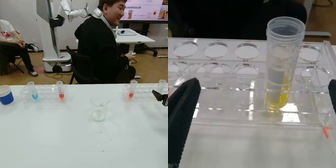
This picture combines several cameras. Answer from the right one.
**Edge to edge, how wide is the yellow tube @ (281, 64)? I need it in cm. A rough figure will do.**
3 centimeters

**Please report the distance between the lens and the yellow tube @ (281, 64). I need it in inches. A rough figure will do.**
6 inches

